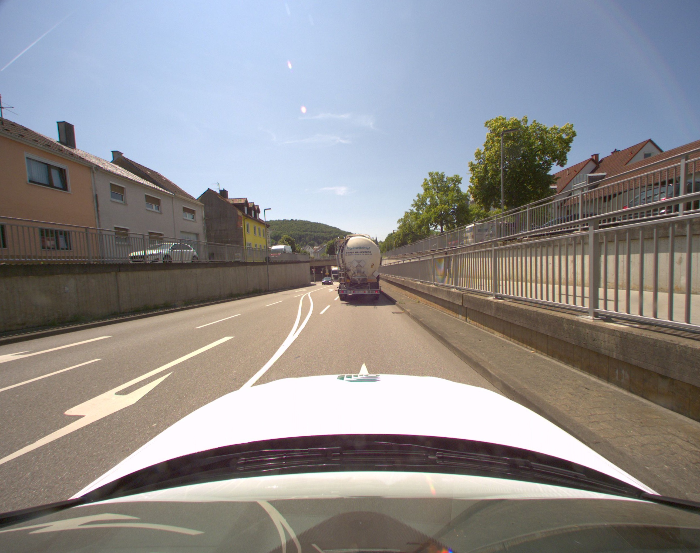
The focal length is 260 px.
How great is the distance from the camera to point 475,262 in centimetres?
675

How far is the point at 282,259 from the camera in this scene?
33.1 m

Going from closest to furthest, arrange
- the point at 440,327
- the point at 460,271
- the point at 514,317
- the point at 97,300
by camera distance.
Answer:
the point at 514,317 < the point at 440,327 < the point at 460,271 < the point at 97,300

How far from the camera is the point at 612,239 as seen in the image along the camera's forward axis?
3104 mm

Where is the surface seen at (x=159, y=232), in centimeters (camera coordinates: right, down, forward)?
(-1688, -367, 2264)

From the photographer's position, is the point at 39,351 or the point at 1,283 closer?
the point at 39,351

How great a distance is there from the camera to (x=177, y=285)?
1389cm

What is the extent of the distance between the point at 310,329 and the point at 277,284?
24160 millimetres

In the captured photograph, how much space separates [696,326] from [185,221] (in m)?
31.8

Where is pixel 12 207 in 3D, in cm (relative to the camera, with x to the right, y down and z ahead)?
(-1672, -327, 1279)

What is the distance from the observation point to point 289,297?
778 inches

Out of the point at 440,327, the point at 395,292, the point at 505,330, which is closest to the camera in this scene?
the point at 505,330

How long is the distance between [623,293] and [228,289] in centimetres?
2041

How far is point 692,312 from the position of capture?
3.57 metres

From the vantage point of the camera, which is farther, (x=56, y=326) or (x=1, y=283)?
(x=56, y=326)

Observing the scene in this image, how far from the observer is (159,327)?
27.3 ft

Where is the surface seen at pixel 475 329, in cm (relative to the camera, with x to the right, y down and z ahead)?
(291, 129, 630)

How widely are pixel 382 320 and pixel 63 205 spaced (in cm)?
1953

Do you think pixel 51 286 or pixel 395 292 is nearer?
pixel 51 286

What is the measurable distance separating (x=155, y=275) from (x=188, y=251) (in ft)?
15.3

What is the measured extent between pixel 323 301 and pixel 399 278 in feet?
20.1

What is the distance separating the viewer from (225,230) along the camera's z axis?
40.2 metres

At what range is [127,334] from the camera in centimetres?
732
